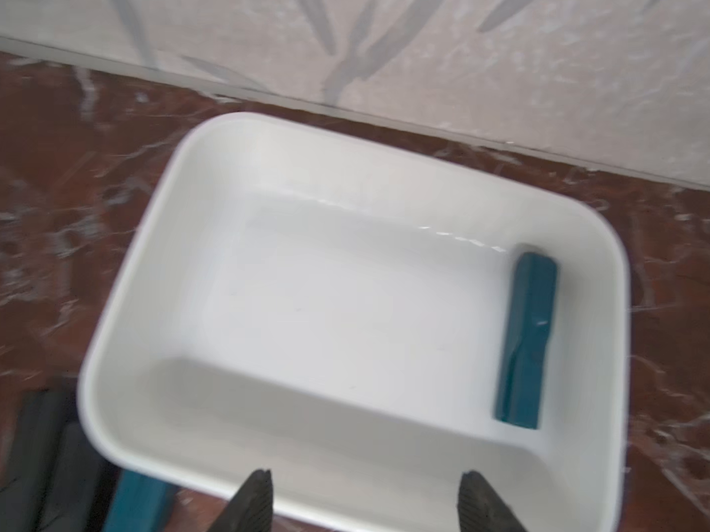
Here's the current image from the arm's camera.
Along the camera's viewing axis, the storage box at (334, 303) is 305 mm out.
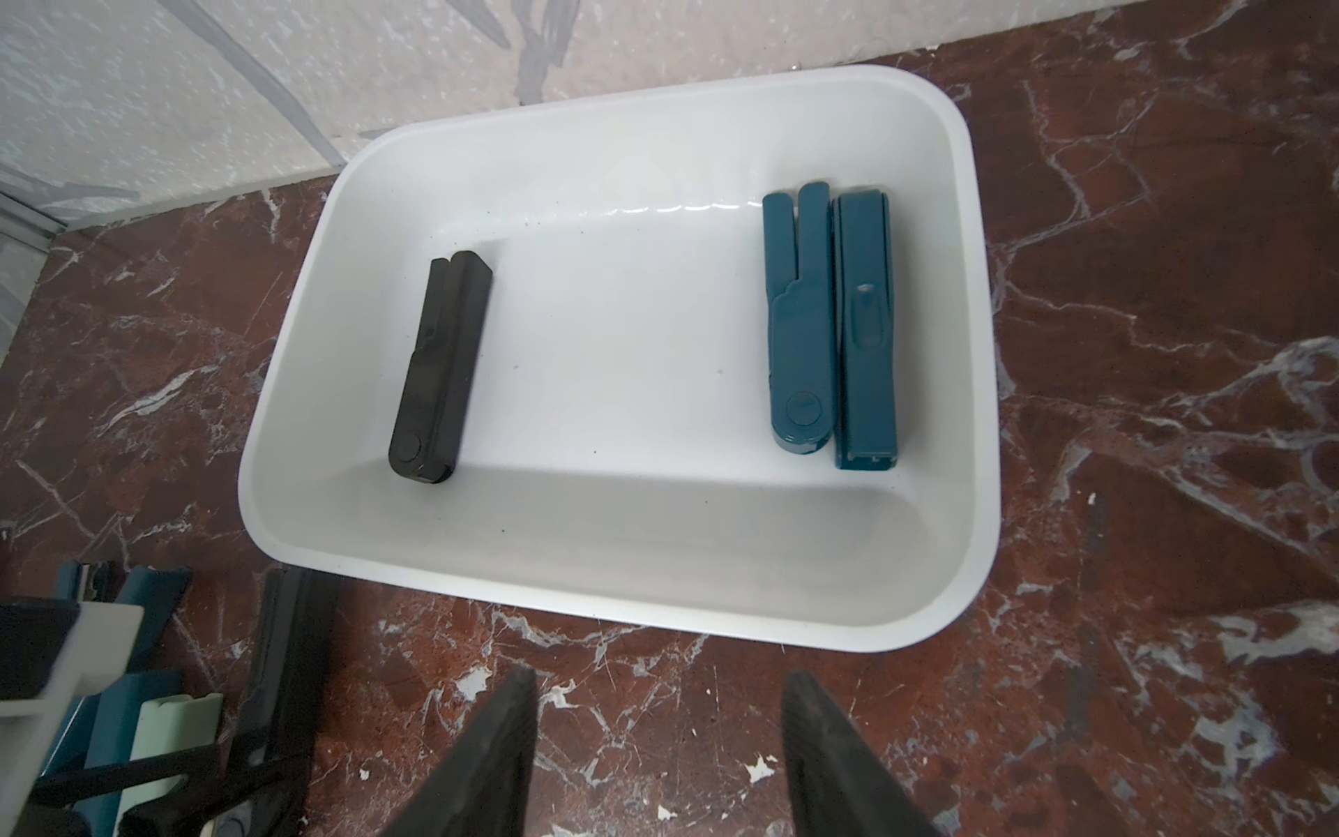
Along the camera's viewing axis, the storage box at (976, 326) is 182 mm out.
